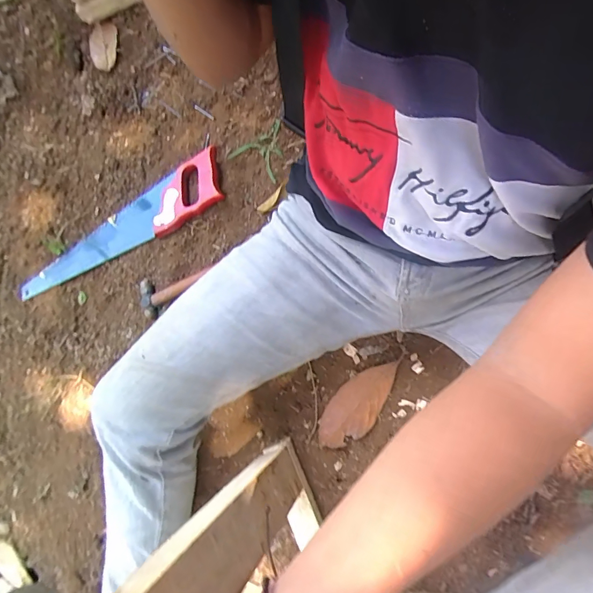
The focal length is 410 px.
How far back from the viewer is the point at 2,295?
84.7 cm

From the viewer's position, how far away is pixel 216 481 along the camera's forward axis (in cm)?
61.6

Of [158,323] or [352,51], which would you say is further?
[158,323]

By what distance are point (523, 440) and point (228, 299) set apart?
0.341 m

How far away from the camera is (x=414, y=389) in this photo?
566 millimetres

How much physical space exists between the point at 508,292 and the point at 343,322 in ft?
0.597

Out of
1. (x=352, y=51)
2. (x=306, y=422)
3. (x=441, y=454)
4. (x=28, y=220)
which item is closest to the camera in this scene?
(x=441, y=454)

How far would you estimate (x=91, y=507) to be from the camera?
2.425 feet

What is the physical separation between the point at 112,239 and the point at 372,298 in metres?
0.503

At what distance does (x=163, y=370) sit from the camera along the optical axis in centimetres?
47.0

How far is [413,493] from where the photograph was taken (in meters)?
0.218

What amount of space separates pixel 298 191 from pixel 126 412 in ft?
1.054

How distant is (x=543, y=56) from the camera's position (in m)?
0.195

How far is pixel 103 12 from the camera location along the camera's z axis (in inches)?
31.95

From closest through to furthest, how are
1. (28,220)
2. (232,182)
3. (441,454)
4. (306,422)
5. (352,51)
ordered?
(441,454) → (352,51) → (306,422) → (232,182) → (28,220)

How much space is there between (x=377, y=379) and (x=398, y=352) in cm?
4.9

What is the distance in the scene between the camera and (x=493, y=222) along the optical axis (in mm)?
312

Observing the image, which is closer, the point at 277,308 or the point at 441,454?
the point at 441,454

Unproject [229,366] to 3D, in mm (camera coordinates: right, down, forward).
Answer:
(-77, 82, 480)

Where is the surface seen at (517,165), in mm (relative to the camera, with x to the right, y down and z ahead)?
(137, -81, 251)

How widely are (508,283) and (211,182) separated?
467 millimetres

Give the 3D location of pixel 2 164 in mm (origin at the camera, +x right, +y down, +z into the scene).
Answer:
(-598, -267, 902)

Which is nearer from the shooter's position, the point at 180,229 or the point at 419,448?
the point at 419,448
